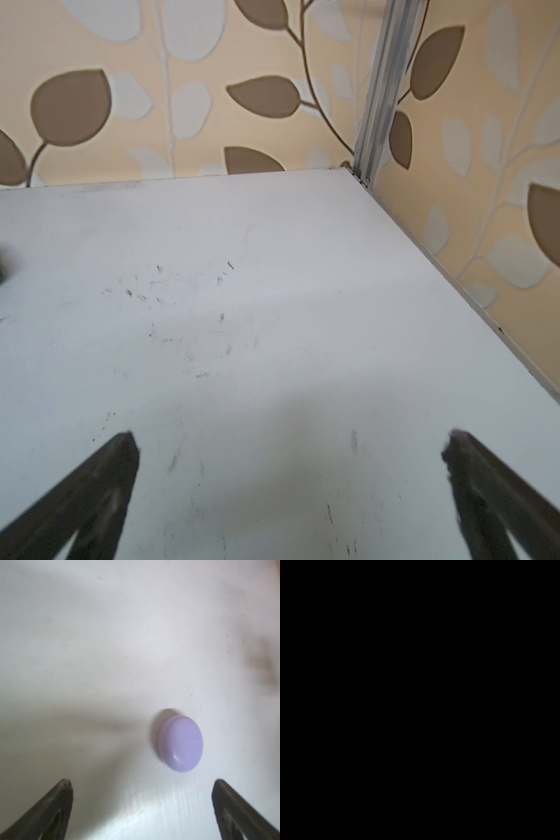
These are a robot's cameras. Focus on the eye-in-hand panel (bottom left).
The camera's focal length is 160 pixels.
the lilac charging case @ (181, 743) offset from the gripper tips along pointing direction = 0.056 m
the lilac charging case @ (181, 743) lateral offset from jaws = 0.039 m right
